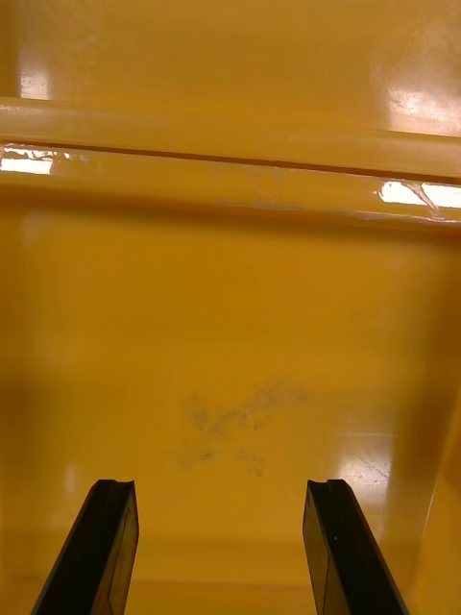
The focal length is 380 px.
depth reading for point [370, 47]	19.5 cm
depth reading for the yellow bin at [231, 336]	23.2 cm
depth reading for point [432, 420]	25.2 cm
